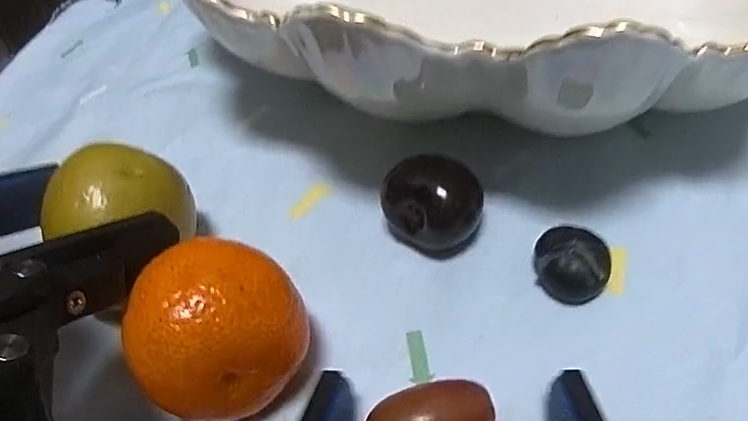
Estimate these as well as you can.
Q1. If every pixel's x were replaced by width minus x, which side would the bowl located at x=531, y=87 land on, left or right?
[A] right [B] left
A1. [B]

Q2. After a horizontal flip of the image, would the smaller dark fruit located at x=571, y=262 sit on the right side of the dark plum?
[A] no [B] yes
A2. [A]

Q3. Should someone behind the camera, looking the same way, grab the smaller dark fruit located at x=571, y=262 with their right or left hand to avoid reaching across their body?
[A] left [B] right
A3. [B]

